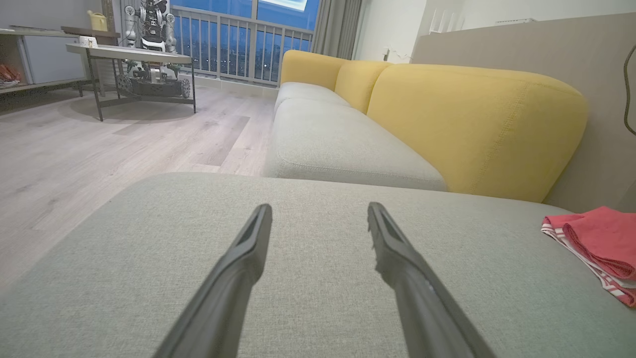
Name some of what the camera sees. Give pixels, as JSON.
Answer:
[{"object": "garment", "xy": [598, 244]}]

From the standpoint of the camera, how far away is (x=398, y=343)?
0.701 ft

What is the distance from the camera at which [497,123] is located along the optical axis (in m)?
0.666

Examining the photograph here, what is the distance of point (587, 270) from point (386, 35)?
8.259ft

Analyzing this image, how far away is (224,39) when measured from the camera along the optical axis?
3383 millimetres

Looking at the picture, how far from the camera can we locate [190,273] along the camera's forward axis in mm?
245

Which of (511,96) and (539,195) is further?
(539,195)

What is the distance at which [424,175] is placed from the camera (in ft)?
2.436

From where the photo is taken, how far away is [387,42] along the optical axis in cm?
221.7

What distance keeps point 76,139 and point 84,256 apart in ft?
5.106

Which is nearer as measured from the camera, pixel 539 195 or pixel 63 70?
pixel 539 195

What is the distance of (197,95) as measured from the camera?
2.824 metres

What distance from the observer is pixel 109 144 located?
132.3 centimetres

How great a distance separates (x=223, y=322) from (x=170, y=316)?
0.638 ft

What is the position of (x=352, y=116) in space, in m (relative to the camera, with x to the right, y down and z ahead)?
(0.179, -0.388, 1.283)

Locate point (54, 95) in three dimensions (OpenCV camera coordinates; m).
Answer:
(-2.261, -0.812, 1.957)

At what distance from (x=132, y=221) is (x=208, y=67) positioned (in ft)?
12.968

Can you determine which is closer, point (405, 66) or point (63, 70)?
point (405, 66)
